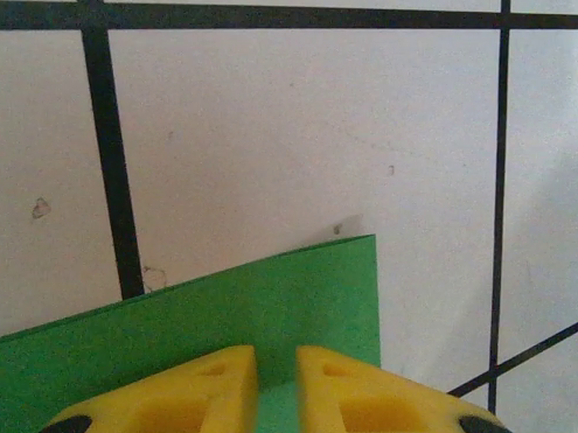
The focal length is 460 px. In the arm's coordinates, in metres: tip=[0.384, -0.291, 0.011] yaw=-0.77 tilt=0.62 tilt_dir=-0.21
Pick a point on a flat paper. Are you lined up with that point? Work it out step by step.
Flat paper: at (244, 301)
Where the gripper would land if it went straight down: (271, 366)
Offset right in the picture ≈ -0.006 m
Offset up in the picture ≈ 0.015 m
Picture right, in the arm's axes = (cos(yaw), sin(yaw)) = (cos(-0.77), sin(-0.77)) = (0.718, -0.696)
Picture up, in the arm's axes = (-sin(yaw), cos(yaw)) = (0.696, 0.718)
Move = offset right × picture right + offset up × picture up = -0.006 × (0.718, -0.696) + 0.015 × (0.696, 0.718) = (0.006, 0.015) m
New position = tip + move = (0.384, -0.291) + (0.006, 0.015) = (0.390, -0.276) m
Distance to move = √(0.006² + 0.015²) = 0.016 m
Lined up (within 0.02 m)? 0.016 < 0.02, so yes
